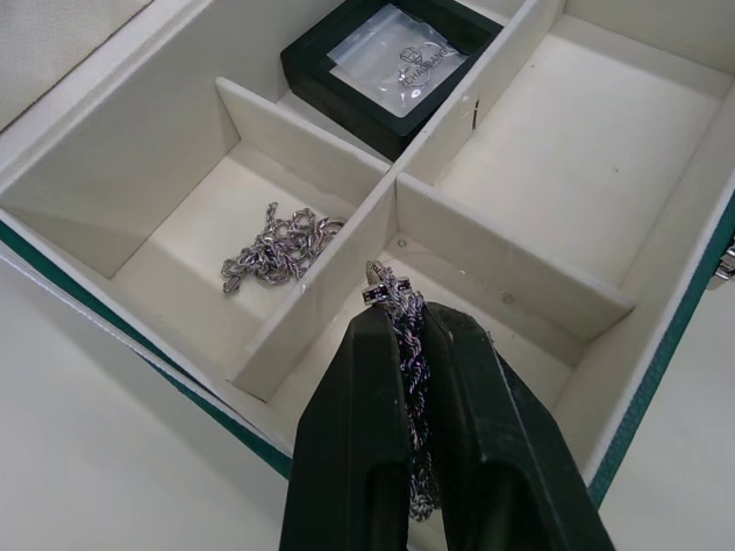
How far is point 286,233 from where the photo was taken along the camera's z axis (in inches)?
7.25

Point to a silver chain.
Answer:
(397,300)

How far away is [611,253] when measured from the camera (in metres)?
0.166

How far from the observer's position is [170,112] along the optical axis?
160mm

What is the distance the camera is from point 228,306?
0.577 ft

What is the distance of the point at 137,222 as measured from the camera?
17.0 cm

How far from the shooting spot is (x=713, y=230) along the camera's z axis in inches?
4.11

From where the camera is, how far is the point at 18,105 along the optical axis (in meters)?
0.145

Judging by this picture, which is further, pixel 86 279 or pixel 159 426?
pixel 159 426

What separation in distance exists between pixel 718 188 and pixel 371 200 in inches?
3.64

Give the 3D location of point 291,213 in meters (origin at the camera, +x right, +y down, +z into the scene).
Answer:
(-0.031, -0.025, 0.187)

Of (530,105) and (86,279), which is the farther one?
(530,105)

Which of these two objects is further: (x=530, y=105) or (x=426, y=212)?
(x=530, y=105)

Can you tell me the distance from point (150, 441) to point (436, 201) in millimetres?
131

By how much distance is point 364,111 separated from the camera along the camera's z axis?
0.174m

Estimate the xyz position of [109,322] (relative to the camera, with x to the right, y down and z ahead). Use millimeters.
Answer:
(-67, 12, 119)

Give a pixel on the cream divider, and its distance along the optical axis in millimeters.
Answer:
(314,286), 142 millimeters

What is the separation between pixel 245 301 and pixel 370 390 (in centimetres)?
11.9

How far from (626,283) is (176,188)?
6.62 inches
